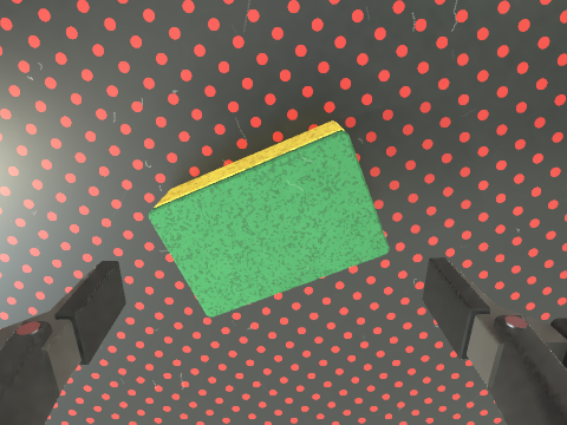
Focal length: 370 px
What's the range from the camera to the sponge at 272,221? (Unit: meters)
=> Maybe 0.178 meters.
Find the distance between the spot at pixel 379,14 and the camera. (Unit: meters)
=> Approximately 0.181 meters.
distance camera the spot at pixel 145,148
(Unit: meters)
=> Roughly 0.203 meters from the viewpoint.
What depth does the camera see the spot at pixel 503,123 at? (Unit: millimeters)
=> Its depth is about 200 millimeters.
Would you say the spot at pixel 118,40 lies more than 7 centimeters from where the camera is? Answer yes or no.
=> Yes
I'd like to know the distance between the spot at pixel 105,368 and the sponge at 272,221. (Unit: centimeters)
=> Roughly 17.7 centimeters.
